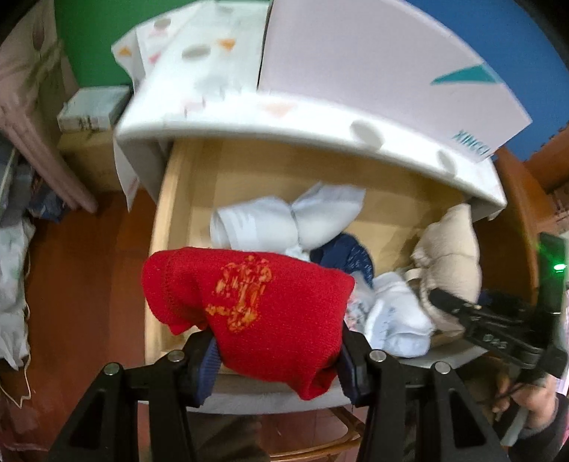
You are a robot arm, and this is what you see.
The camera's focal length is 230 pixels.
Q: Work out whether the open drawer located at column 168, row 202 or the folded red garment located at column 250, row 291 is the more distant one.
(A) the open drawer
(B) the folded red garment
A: (A)
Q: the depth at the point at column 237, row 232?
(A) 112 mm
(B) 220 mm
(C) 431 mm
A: (B)
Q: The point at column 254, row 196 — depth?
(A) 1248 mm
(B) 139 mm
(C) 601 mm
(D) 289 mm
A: (D)
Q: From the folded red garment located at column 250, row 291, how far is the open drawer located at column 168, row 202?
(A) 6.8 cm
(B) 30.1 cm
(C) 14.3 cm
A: (C)
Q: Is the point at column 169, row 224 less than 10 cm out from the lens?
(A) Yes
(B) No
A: (B)
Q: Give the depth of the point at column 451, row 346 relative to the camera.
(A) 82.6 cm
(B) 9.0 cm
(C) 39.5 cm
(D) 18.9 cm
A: (D)
